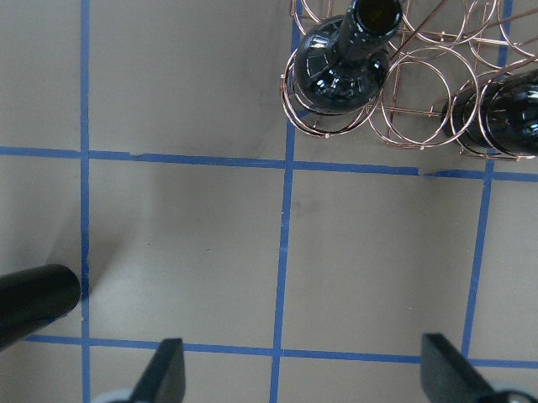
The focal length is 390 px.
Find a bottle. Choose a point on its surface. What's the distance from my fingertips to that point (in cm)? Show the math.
Where the fingertips would meet: pixel (299, 342), depth ~ 16.0 cm
Bottle: pixel (340, 69), depth ~ 26.8 cm
Ahead = object depth - fingertip depth = 26.8 - 16.0 = 10.8 cm
Right of the fingertips ~ 3.6 cm
Down from the fingertips ~ -14.9 cm
Straight-line distance = sqrt(ahead**2 + right**2 + down**2) = sqrt(10.8**2 + 3.6**2 + (-14.9)**2) = 18.8 cm
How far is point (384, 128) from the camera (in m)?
0.46
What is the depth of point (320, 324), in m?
0.49
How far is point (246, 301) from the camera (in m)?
0.49
